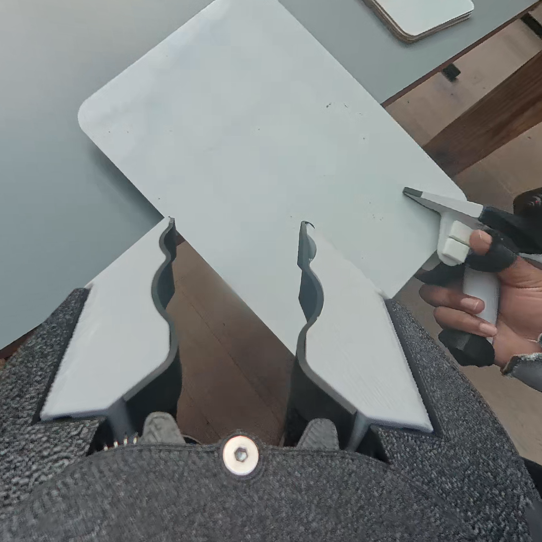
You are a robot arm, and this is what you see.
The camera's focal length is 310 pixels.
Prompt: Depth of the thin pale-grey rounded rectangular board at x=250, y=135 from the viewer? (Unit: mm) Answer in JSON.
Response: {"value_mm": 274}

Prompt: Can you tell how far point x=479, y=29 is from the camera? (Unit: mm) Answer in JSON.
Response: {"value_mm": 589}

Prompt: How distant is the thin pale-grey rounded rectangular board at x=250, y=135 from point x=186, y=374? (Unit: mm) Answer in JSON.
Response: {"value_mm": 811}

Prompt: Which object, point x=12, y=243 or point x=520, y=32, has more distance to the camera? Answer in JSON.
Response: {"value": "point x=520, y=32"}

